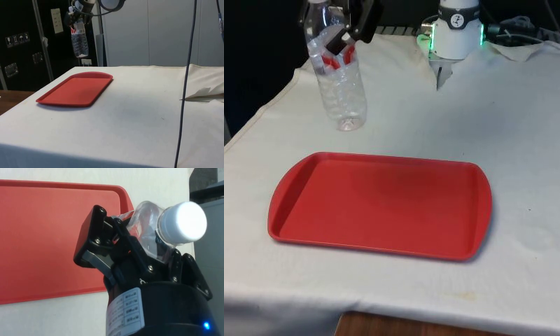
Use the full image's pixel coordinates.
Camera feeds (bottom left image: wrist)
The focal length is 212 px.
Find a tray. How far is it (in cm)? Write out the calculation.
Location: (45, 234)
Opposite edges: (66, 183), (66, 295)
Size in pixels = 295 - 183 = 112 px
Real size ≈ 26.2 cm
Depth = focal length × real size / size in pixels = 212 × 26.2 / 112 = 49.6 cm
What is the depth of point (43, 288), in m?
0.49
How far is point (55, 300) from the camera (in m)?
0.50
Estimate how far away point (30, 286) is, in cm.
48.1
